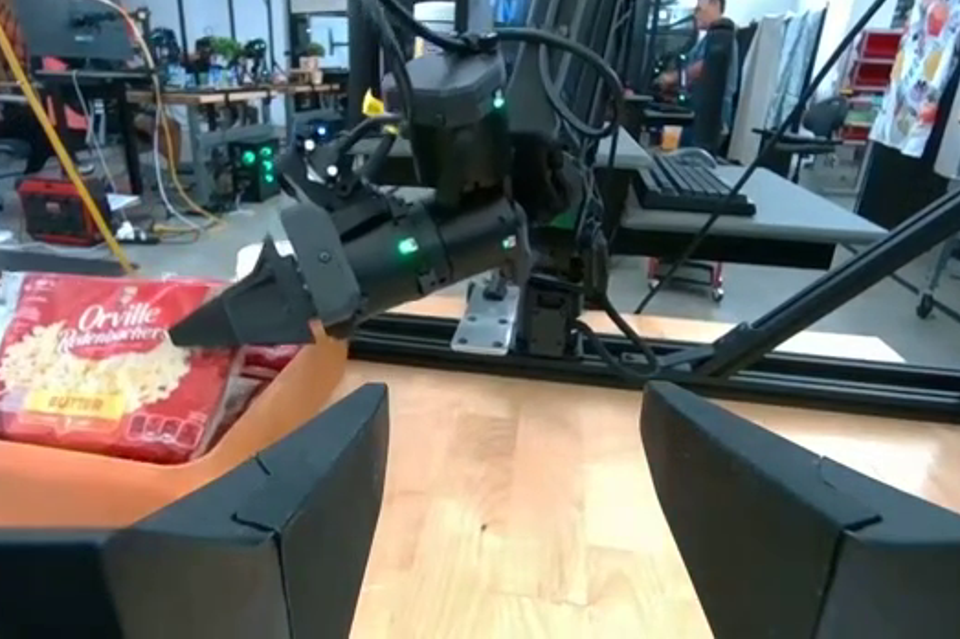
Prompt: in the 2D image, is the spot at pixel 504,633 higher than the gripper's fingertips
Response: No

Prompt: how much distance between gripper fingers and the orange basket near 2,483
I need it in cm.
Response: 32.7

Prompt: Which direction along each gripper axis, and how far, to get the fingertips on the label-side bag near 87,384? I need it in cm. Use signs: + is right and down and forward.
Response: [-21.8, 9.3, 19.6]

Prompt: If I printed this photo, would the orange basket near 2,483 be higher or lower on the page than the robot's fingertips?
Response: Lower

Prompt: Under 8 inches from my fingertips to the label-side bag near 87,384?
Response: No

